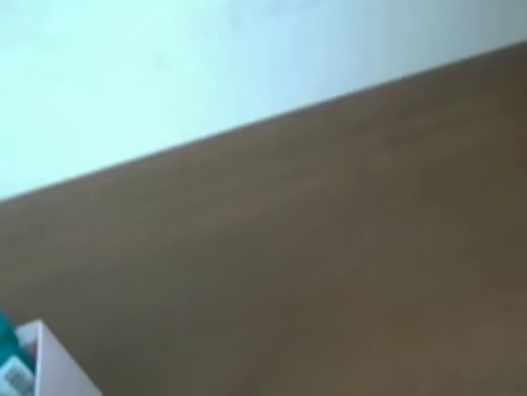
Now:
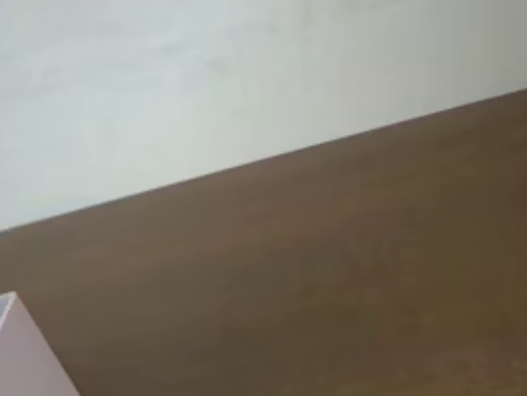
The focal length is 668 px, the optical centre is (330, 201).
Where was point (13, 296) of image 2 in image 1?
[40, 324]
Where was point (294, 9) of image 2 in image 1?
[221, 14]
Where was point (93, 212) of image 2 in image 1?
[50, 193]
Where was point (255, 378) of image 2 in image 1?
[226, 357]
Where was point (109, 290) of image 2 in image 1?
[87, 277]
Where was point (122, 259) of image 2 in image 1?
[91, 246]
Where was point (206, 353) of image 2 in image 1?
[183, 337]
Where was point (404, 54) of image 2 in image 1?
[320, 47]
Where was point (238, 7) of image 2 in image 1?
[171, 15]
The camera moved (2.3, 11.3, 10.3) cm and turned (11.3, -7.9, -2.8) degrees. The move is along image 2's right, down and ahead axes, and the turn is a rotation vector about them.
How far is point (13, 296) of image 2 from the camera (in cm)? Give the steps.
Match in image 1: (40, 324)
Lens distortion: small
With the camera's turn undone = (40, 324) rotated by (-11.3, 7.9, 2.8) degrees = (123, 445)
Disparity in y = 445 - 296 = 149 px
Pixels from centre = 445 - 201 = 244 px
Depth = (focal length * move down - pixels from centre * move ahead) / disparity = (668 * 11.3 - 244 * 10.3) / 149 = (7548.4 - 2513.2) / 149 = 5035.2 / 149 = 33.8 cm
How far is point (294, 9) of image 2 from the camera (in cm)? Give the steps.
Match in image 1: (221, 14)
Lens distortion: small
With the camera's turn undone = (221, 14) rotated by (-11.3, 7.9, 2.8) degrees = (322, 149)
Disparity in y = 149 - 9 = 140 px
Pixels from centre = 149 - 201 = -52 px
Depth = (focal length * move down - pixels from centre * move ahead) / disparity = (668 * 11.3 - (-52) * 10.3) / 140 = (7548.4 - (-535.6)) / 140 = 8084 / 140 = 57.7 cm
